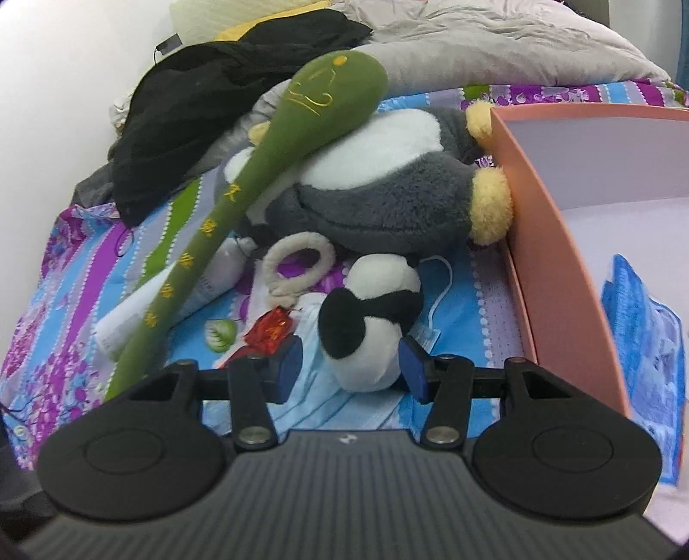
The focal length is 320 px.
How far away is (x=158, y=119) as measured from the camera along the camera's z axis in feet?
1.366

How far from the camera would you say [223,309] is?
0.311 m

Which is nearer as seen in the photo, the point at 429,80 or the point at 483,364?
the point at 483,364

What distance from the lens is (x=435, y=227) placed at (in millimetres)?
212

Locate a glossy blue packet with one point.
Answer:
(637, 319)

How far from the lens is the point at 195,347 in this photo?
0.291m

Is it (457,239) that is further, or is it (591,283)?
(457,239)

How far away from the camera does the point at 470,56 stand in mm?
390

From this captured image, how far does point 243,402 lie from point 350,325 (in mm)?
116

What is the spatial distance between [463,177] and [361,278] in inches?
4.01

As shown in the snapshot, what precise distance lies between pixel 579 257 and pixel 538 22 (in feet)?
2.756

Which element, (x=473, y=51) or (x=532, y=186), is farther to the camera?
(x=473, y=51)

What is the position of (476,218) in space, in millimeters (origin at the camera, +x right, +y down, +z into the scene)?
(86, -33, 204)

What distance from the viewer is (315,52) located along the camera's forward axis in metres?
0.485

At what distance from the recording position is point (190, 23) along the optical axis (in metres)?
1.244

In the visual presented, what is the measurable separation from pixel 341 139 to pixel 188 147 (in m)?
0.344

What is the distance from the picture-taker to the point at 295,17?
26.33 inches

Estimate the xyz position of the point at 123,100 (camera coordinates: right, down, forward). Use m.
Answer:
(-1.267, -0.929, 1.270)
